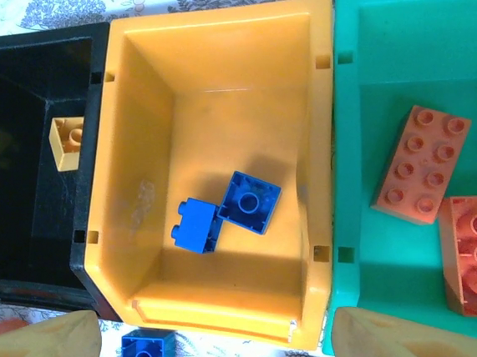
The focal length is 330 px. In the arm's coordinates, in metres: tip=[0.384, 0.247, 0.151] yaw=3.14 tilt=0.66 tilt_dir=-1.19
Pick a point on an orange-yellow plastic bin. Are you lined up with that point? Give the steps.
Orange-yellow plastic bin: pixel (210, 25)
Going straight down, the gripper lands at: (268, 283)
Offset right in the picture ≈ -0.015 m
Offset up in the picture ≈ 0.137 m
Picture right, in the arm's axes = (cos(yaw), sin(yaw)) = (cos(3.14), sin(3.14)) = (-1.000, 0.002)
Picture up, in the arm's axes = (-sin(yaw), cos(yaw)) = (-0.002, -1.000)
Move = offset right × picture right + offset up × picture up = -0.015 × (-1.000, 0.002) + 0.137 × (-0.002, -1.000) = (0.015, -0.137) m
Goal = tip + move = (0.384, 0.247) + (0.015, -0.137) = (0.399, 0.110) m
Distance to move = √(0.015² + (-0.137)²) = 0.138 m
Lined up (within 0.02 m)? 0.138 ≥ 0.02, so no
